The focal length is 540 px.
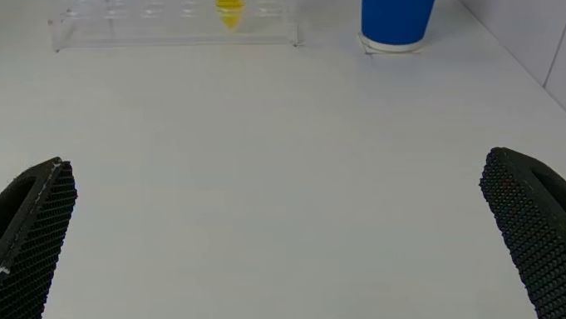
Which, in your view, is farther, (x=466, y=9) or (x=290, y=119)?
(x=466, y=9)

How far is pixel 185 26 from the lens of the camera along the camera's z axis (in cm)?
53.5

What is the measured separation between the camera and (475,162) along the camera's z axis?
14.90 inches

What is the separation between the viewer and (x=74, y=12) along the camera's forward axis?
532 millimetres

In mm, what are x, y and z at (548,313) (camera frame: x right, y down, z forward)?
(48, 28, 101)

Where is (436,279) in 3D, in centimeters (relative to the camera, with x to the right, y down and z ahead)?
(8.0, 6.3, 28.9)

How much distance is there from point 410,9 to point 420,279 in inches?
11.12

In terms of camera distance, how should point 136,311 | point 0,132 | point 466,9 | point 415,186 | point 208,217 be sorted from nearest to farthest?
point 136,311 → point 208,217 → point 415,186 → point 0,132 → point 466,9

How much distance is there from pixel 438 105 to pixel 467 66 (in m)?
0.081

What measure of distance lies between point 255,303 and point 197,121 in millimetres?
183

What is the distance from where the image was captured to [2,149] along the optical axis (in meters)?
0.373

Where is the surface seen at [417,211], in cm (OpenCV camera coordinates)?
(8.1, 3.2, 33.4)

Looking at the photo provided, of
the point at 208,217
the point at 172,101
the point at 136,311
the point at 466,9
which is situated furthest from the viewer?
the point at 466,9

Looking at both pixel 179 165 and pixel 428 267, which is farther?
pixel 179 165

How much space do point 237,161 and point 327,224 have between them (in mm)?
83

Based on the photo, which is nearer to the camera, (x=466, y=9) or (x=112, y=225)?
(x=112, y=225)

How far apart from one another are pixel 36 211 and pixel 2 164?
0.974ft

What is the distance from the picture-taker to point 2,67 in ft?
1.564

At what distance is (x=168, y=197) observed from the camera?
0.336 m

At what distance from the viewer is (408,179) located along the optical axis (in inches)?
14.16

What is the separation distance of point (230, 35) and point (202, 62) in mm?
53

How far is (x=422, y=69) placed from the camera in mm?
492

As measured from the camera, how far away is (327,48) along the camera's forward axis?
524 mm
